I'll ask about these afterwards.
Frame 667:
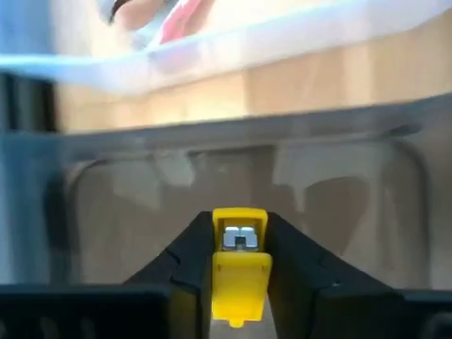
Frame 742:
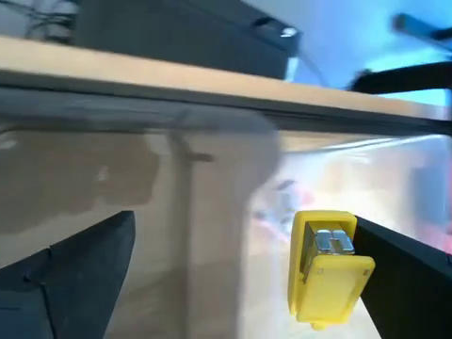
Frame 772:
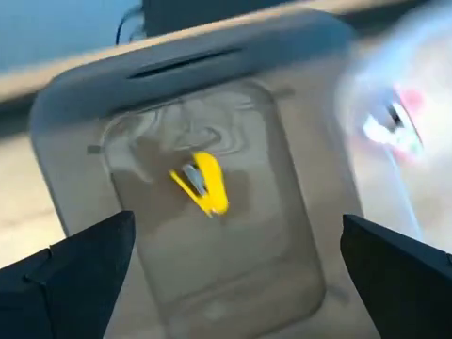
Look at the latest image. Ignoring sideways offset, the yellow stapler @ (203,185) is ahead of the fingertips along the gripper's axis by 3.1 inches.
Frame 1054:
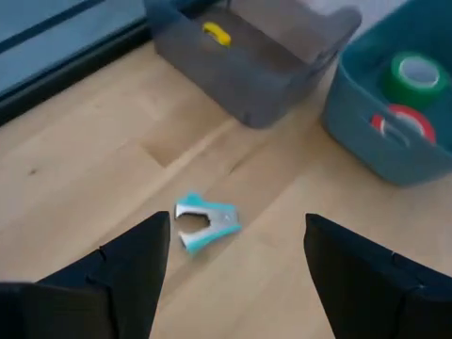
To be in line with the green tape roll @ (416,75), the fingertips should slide 8.8 inches to the right.
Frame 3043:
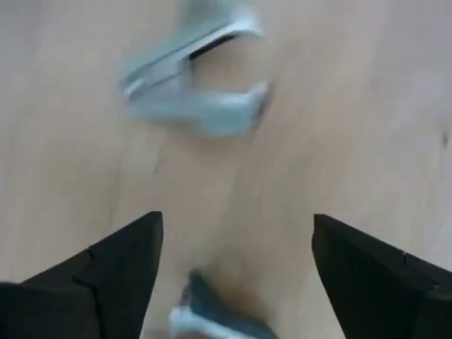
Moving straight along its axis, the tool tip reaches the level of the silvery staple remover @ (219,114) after 1.4 inches.
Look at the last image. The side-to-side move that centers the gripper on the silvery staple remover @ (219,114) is 0.2 inches to the left.
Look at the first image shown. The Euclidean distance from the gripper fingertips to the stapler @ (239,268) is 1.2 inches.
